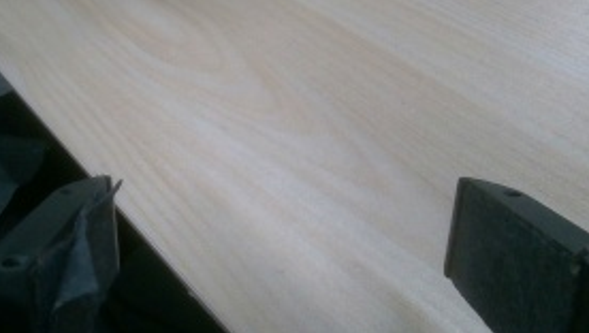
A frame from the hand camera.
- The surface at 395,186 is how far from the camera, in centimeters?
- 14.7cm
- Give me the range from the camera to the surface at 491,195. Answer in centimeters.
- 9.1cm
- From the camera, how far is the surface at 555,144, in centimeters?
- 15.4cm
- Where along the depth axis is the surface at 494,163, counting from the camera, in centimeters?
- 15.1cm
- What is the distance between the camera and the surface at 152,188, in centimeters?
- 15.0cm
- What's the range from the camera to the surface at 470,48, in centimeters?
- 17.8cm
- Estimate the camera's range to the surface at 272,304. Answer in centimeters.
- 12.9cm
